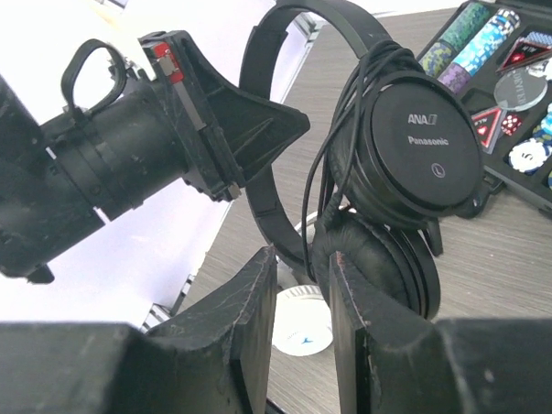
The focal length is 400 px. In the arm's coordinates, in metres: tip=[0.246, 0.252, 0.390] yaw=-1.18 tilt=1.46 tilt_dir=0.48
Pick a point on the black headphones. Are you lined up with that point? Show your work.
Black headphones: at (401, 151)
Going straight down, the gripper lands at: (516, 383)
Gap right in the picture ≈ 0.040 m, after correcting for the viewing angle (in raw pixels, the point is left of the landing spot)
Gap up in the picture ≈ 0.043 m
Picture right, in the arm's axes = (cos(yaw), sin(yaw)) = (cos(-1.18), sin(-1.18)) = (0.381, -0.925)
Picture up, in the arm's axes = (-sin(yaw), cos(yaw)) = (0.925, 0.381)
Move = gap right · picture right + gap up · picture up = 0.040 · (0.381, -0.925) + 0.043 · (0.925, 0.381) = (0.055, -0.021) m
New position = tip + move = (0.246, 0.252) + (0.055, -0.021) = (0.301, 0.231) m
Length of the move = √(0.055² + (-0.021)²) = 0.059 m
Lined up (within 0.02 m)? 0.059 ≥ 0.02, so no
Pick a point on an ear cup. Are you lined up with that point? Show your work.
Ear cup: at (355, 238)
Going straight down, the gripper lands at: (516, 383)
Gap right in the picture ≈ 0.006 m, after correcting for the viewing angle (in raw pixels, the point is left of the landing spot)
Gap up in the picture ≈ 0.021 m
Picture right, in the arm's axes = (cos(yaw), sin(yaw)) = (cos(-1.18), sin(-1.18)) = (0.381, -0.925)
Picture up, in the arm's axes = (-sin(yaw), cos(yaw)) = (0.925, 0.381)
Move = gap right · picture right + gap up · picture up = 0.006 · (0.381, -0.925) + 0.021 · (0.925, 0.381) = (0.022, 0.002) m
New position = tip + move = (0.246, 0.252) + (0.022, 0.002) = (0.268, 0.254) m
Length of the move = √(0.022² + 0.002²) = 0.022 m
Lined up (within 0.02 m)? 0.022 ≥ 0.02, so no
